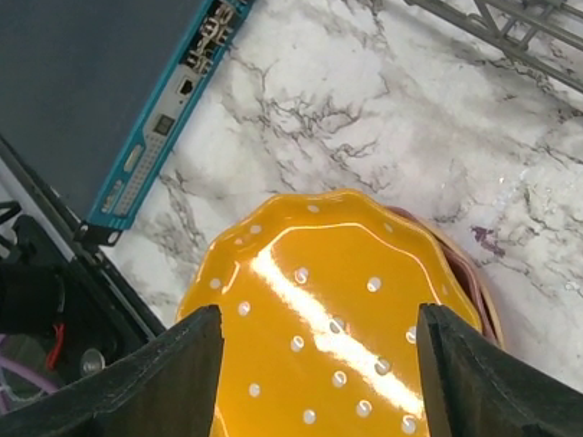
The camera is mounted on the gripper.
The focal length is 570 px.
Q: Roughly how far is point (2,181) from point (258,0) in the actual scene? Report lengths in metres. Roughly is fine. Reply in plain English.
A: A straight line from point (2,181) to point (258,0) would be 0.35m long.
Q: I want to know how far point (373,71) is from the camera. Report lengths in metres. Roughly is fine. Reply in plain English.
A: The depth of point (373,71) is 0.40m.
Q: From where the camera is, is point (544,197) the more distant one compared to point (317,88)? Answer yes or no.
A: No
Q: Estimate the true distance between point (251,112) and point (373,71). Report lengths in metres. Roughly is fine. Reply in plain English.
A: The direct distance between point (251,112) and point (373,71) works out to 0.11m.
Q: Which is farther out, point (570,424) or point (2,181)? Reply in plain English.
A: Between point (570,424) and point (2,181), the greater distance from the camera belongs to point (2,181).
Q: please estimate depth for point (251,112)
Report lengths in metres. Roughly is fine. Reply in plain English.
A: The distance from the camera to point (251,112) is 0.45m.
